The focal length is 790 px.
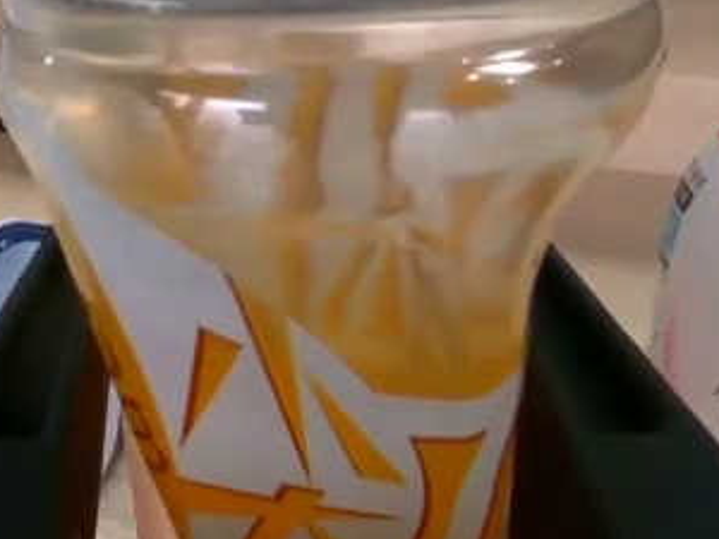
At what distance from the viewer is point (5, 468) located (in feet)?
0.237

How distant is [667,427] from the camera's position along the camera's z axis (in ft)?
0.283

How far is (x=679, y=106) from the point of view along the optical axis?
0.582m

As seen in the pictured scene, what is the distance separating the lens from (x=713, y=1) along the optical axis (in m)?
0.543

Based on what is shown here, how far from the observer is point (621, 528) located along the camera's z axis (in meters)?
0.075

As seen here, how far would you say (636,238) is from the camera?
53.1 centimetres
